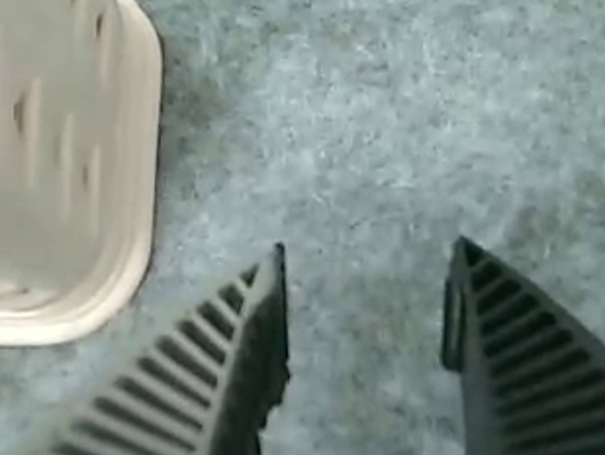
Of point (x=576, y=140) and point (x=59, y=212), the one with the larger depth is point (x=576, y=140).
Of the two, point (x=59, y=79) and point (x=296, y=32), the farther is point (x=296, y=32).
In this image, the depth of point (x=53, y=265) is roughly 13.9 centimeters.
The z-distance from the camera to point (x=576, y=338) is 11.5 centimeters.
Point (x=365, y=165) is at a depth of 16.8 centimeters.
